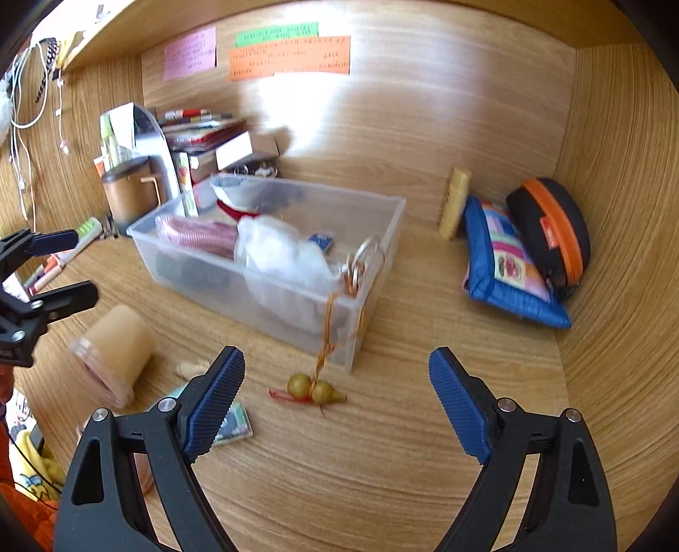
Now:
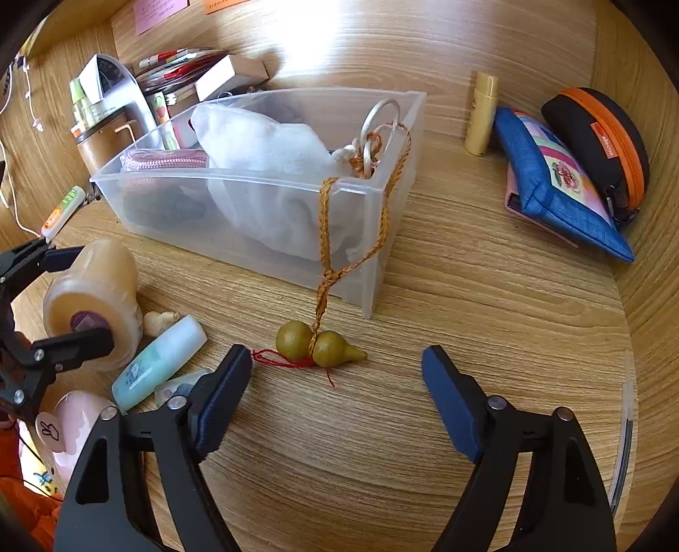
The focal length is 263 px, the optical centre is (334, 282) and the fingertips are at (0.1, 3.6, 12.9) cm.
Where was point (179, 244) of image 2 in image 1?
[206, 304]
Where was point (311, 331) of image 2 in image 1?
[311, 380]
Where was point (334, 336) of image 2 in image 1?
[325, 384]
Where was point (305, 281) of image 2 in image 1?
[306, 346]
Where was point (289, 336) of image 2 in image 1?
[297, 383]
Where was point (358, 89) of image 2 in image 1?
[353, 190]
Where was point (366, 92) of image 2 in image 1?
[359, 195]
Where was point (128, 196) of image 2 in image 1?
[161, 256]
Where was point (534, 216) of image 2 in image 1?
[479, 300]
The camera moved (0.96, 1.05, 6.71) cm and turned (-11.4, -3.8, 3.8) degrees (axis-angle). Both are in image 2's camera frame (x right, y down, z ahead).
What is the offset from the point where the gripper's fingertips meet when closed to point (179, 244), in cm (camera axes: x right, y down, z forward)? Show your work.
Same point in image 1: (206, 304)
Lens distortion: too large to triangulate
Depth ≈ 17.2 cm
Right of the camera ≈ -11.7 cm
Down from the camera ≈ -2.9 cm
From the fingertips = (right, down, depth) - fingertips = (-11.7, -2.9, 17.2) - (0.1, 3.6, 12.9) = (-11.8, -6.5, 4.3) cm
Between the fingers? no
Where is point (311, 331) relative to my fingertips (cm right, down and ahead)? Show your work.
Same point in image 1: (311, 380)
Lens distortion: small
With the camera's turn undone = (311, 380) rotated by (11.4, 3.8, -3.8) degrees = (334, 324)
Disparity in x = 334 - 311 = 23 px
Pixels from centre = 334 - 334 = 0 px
Depth = (focal length * move right - pixels from centre * move ahead) / disparity = (263 * 0.96 - 0 * 6.71) / 23 = (252.48 - 0) / 23 = 252.48 / 23 = 11.0 cm
Right of the camera = (x - centre x) * depth / focal length = (311 - 334) * 11.0 / 263 = -1.0 cm
Down from the camera = (y - centre y) * depth / focal length = (331 - 282) * 11.0 / 263 = 2.0 cm
From the fingertips = (right, down, depth) - fingertips = (-1.0, 2.0, 11.0) - (0.1, 3.6, 12.9) = (-1.1, -1.6, -1.9) cm
Between the fingers? no
